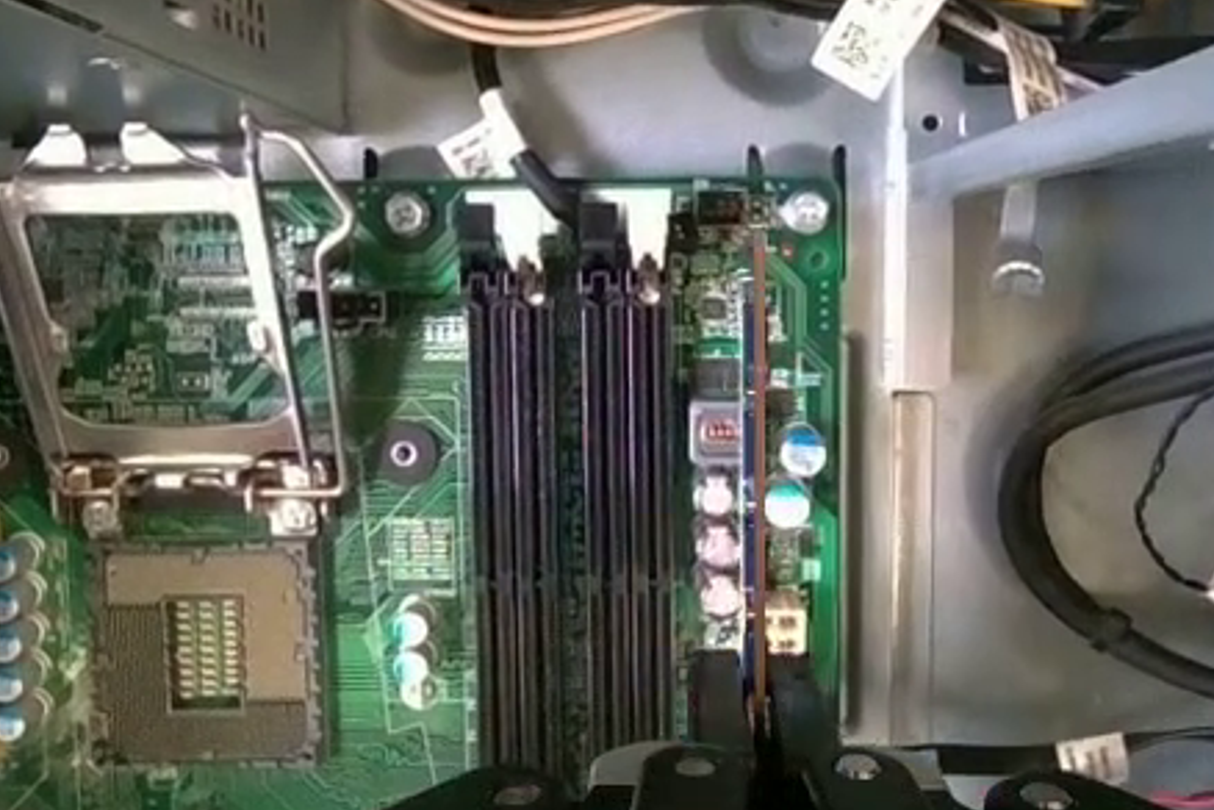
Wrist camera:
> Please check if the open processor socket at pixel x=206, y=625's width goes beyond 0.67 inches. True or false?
True
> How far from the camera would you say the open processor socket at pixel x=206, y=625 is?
Relative to the camera, the open processor socket at pixel x=206, y=625 sits at a depth of 8.0 inches.
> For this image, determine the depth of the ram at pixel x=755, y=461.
In this image, the depth of the ram at pixel x=755, y=461 is roughly 7.7 inches.
